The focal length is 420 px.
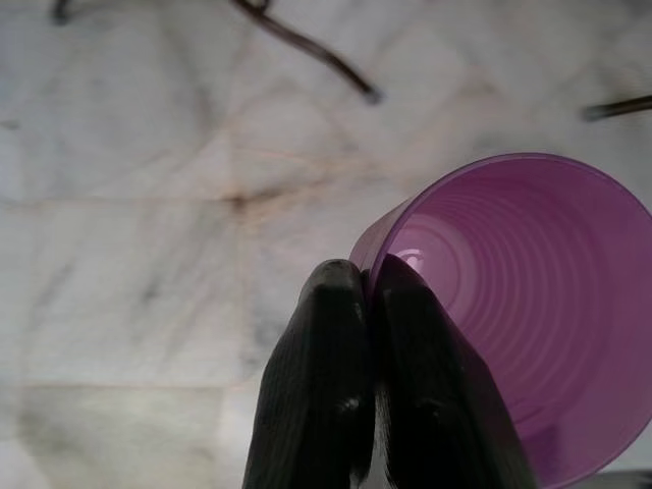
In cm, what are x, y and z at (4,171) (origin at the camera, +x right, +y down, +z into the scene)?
(-64.0, -14.2, 80.3)

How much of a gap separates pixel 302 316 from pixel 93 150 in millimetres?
887

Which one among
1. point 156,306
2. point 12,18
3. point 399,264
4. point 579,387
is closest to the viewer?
point 399,264

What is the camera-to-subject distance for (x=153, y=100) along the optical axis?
31.82 inches

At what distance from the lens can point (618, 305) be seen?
0.357 feet

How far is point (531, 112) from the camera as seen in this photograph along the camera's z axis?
791 mm

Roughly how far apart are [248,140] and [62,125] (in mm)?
375

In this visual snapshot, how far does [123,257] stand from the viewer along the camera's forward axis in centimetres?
76.7

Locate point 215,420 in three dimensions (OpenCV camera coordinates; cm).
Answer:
(-19.3, 29.5, 68.9)

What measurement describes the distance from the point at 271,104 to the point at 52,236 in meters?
0.491

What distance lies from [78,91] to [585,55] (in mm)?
1000

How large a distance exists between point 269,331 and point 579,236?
63.6cm

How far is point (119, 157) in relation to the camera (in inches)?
31.39

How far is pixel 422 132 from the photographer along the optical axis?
0.790m

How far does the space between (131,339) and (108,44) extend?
591mm

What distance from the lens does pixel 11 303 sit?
0.774 metres

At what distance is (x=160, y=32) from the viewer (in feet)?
2.717

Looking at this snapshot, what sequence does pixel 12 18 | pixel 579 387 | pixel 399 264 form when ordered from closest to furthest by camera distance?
1. pixel 399 264
2. pixel 579 387
3. pixel 12 18

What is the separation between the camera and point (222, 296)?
0.723 metres

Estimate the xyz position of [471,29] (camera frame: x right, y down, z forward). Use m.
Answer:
(0.278, -0.426, 0.815)

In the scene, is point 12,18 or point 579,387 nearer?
point 579,387

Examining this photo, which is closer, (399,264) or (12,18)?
(399,264)
